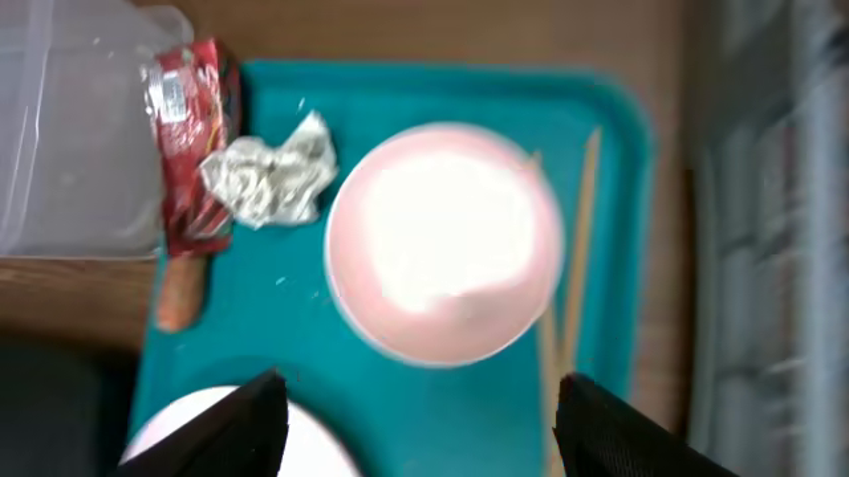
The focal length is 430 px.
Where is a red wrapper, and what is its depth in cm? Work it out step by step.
Pixel: (193, 74)
Edges: (188, 45), (209, 253)
Size in pixels = sqrt((209 - 188)^2 + (253 - 45)^2) = 209 px
Actual size ≈ 13.3 cm
Distance = focal length * actual size / size in pixels = 430 * 13.3 / 209 = 27.4 cm
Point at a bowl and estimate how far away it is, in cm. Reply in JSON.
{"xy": [443, 239], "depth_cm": 25.1}
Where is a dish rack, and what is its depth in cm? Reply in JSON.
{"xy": [767, 70], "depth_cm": 15.8}
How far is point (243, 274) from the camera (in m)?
0.294
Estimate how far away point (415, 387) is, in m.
0.259
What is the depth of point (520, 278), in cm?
21.6
